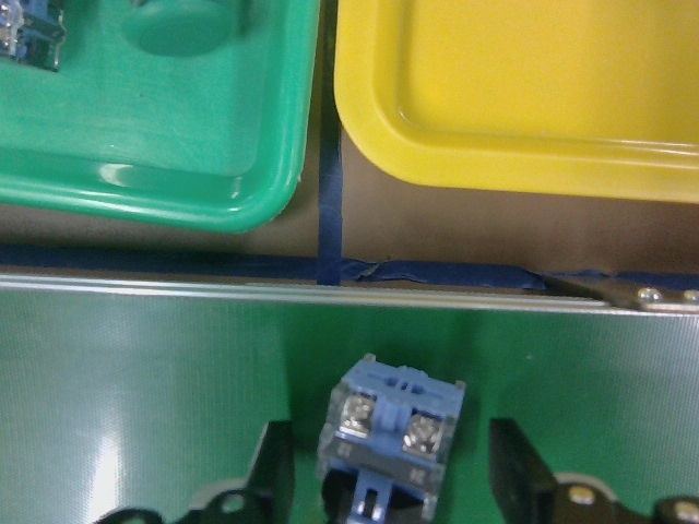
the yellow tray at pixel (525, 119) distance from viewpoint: 208 mm
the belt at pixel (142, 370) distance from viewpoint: 153 mm
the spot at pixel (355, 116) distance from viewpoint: 181 mm
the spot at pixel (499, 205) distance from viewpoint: 215 mm
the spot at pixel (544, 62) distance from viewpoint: 205 mm
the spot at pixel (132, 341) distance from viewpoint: 152 mm
